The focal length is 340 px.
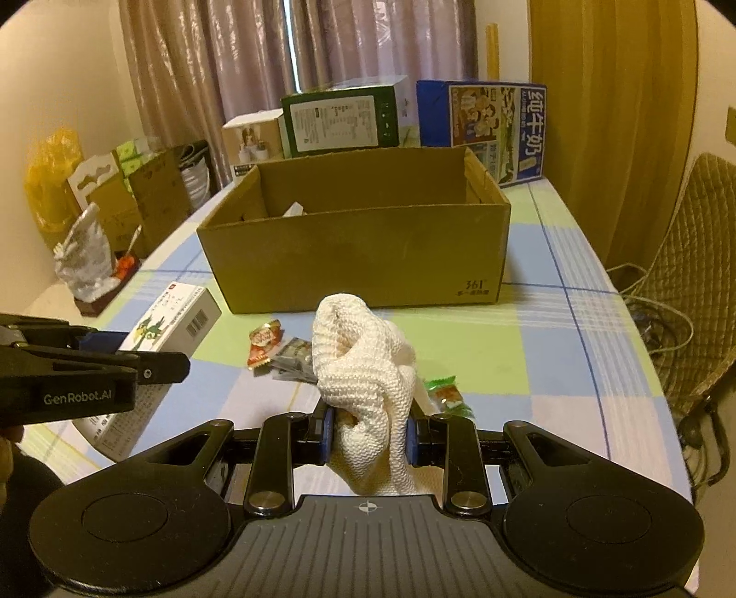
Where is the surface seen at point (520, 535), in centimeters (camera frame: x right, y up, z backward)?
(2.5, -3.6, -4.5)

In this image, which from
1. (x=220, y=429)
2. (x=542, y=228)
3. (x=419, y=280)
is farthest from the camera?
(x=542, y=228)

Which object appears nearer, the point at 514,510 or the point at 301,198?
the point at 514,510

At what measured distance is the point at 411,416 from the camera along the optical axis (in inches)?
4.27

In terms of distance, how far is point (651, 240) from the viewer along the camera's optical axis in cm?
75.0

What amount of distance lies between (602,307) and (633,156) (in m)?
0.601

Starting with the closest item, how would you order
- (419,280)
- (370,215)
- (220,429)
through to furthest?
(220,429)
(370,215)
(419,280)

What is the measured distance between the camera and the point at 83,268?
0.948 m

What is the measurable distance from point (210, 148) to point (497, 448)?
6.274 feet

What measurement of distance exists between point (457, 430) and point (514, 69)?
0.959 meters

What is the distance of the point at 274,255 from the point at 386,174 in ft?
0.801

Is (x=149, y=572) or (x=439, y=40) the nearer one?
(x=149, y=572)

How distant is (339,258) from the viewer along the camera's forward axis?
0.360 m

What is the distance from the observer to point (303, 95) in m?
0.497

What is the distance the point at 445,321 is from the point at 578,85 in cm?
68.3

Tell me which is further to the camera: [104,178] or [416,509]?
[104,178]

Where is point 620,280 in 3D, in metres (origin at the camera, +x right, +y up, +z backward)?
(0.772, 0.114, -0.843)

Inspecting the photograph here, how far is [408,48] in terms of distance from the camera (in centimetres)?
116.0

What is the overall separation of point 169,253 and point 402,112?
1.675 feet

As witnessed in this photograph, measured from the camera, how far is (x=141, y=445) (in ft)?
0.937

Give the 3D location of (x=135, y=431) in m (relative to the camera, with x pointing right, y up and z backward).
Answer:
(-0.131, -0.064, -0.154)

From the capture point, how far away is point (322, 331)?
146 mm

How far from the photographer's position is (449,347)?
35.4 centimetres
